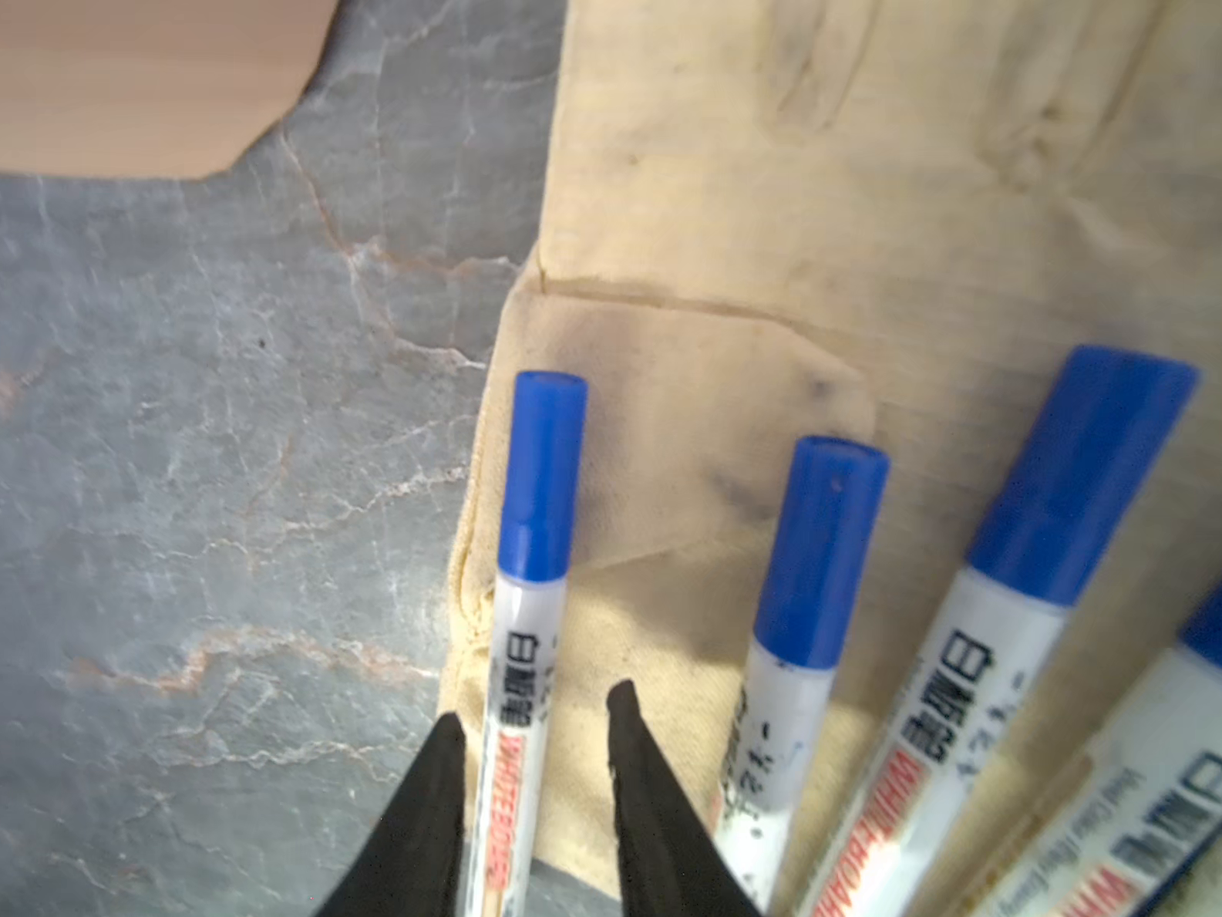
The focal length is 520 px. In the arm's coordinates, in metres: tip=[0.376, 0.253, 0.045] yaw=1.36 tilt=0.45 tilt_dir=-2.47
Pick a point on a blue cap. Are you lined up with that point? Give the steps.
Blue cap: pixel (1108, 416)
Where the gripper would land: (539, 729)
Offset right in the image ~ 0.078 m
Offset up in the image ~ 0.058 m
Image right, in the arm's axes = (cos(yaw), sin(yaw)) = (cos(1.36), sin(1.36)) = (0.209, 0.978)
Image up, in the arm's axes = (-sin(yaw), cos(yaw)) = (-0.978, 0.209)
Move = offset right * image right + offset up * image up = 0.078 * (0.209, 0.978) + 0.058 * (-0.978, 0.209) = (-0.040, 0.088) m
Goal = tip + move = (0.376, 0.253) + (-0.040, 0.088) = (0.336, 0.341) m
Distance to move = sqrt((-0.040)**2 + 0.088**2) = 0.097 m
Lined up (within 0.02 m)? 0.097 >= 0.02, so no
